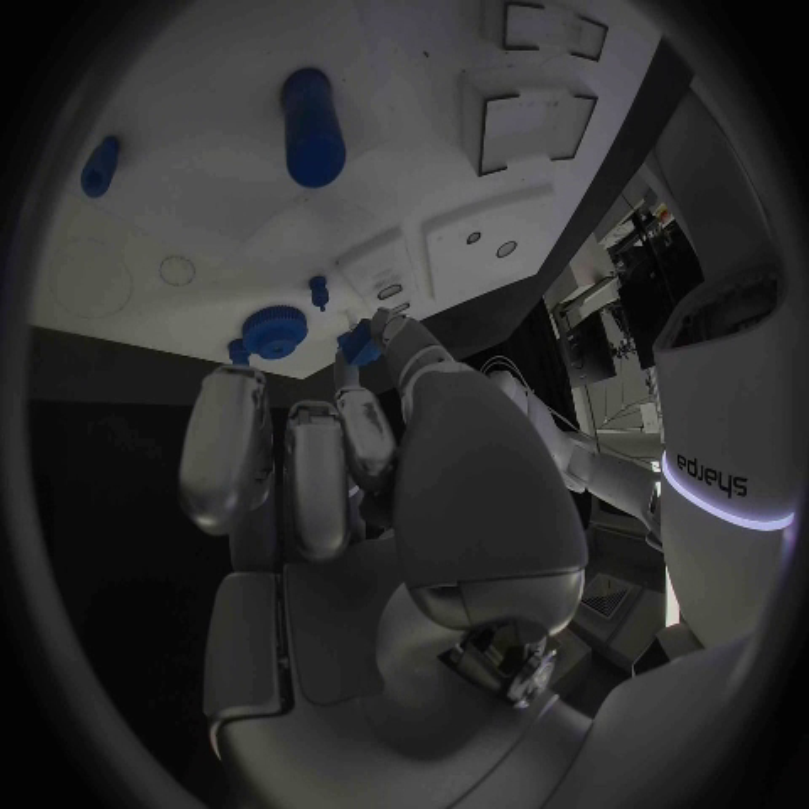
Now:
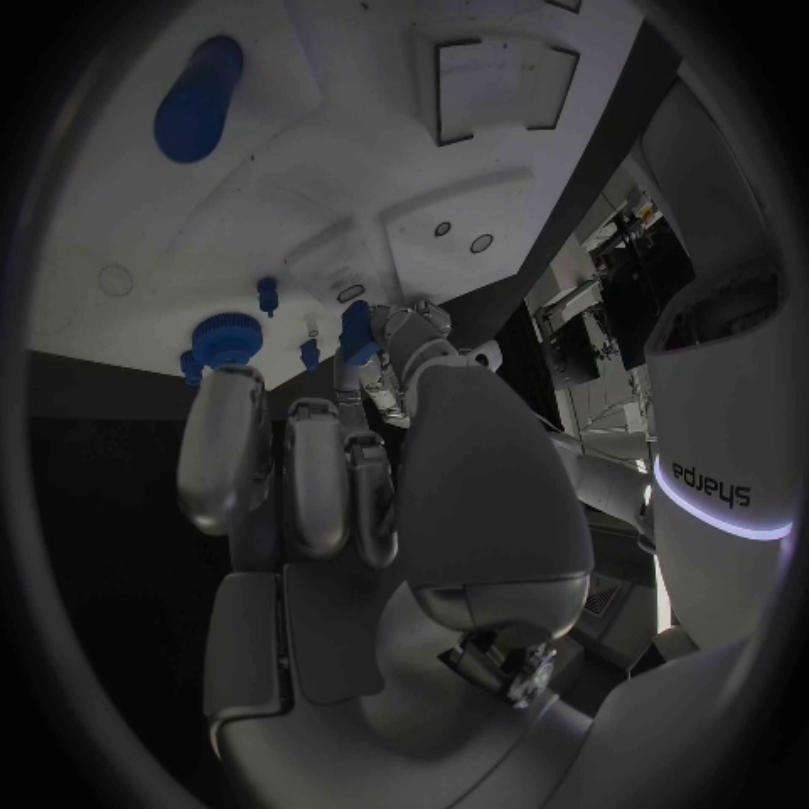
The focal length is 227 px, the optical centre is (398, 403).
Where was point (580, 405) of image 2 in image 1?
[597, 403]
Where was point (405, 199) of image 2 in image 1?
[444, 212]
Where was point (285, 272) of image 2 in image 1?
[336, 271]
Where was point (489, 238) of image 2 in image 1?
[513, 244]
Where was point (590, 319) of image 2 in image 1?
[608, 316]
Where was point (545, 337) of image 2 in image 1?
[562, 334]
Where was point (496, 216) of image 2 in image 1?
[520, 226]
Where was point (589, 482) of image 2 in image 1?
[599, 479]
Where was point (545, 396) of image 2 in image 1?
[561, 393]
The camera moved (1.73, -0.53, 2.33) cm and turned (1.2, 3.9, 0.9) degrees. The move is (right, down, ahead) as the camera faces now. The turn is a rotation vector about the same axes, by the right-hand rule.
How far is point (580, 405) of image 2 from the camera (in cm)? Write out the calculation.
Same point in image 1: (597, 403)
Lens distortion: too large to triangulate
Depth ≈ 326.5 cm
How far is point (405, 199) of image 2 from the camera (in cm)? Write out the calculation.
Same point in image 1: (444, 212)
Lens distortion: too large to triangulate
Depth ≈ 12.0 cm
